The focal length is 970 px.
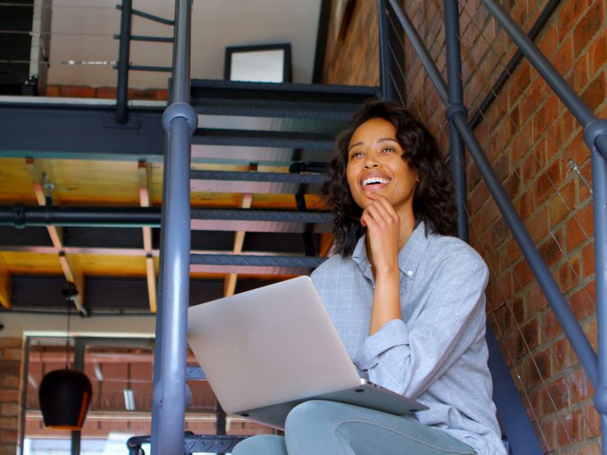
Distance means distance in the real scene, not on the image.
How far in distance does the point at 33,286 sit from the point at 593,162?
602cm

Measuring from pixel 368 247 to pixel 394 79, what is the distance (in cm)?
188

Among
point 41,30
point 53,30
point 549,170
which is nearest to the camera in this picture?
point 549,170

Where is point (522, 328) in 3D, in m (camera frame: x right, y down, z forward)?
(0.55, 0.25, 2.43)

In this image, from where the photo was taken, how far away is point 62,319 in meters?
7.25

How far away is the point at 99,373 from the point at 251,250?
2.10 metres

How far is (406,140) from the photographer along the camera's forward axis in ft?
7.12

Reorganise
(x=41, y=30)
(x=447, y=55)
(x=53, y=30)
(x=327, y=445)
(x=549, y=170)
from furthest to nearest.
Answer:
(x=53, y=30), (x=41, y=30), (x=447, y=55), (x=549, y=170), (x=327, y=445)

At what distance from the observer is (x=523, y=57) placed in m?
2.51

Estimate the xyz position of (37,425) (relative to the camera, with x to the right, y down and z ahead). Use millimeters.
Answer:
(-1999, 1495, 7381)

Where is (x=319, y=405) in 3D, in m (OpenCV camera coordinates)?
(0.02, 0.28, 1.54)

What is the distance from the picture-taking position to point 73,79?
638 centimetres

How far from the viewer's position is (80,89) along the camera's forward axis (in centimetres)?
648

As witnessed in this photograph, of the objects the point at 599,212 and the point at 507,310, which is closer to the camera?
the point at 599,212

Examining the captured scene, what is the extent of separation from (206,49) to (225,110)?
287cm

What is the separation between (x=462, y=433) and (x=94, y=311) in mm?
5851

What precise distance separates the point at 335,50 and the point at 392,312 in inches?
169

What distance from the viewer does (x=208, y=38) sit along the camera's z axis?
20.6 ft

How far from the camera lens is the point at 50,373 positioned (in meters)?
5.93

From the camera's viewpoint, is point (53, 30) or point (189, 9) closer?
point (189, 9)

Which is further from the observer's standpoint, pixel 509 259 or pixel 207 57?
pixel 207 57

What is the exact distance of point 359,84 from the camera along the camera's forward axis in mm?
4896

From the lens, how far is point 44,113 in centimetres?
424
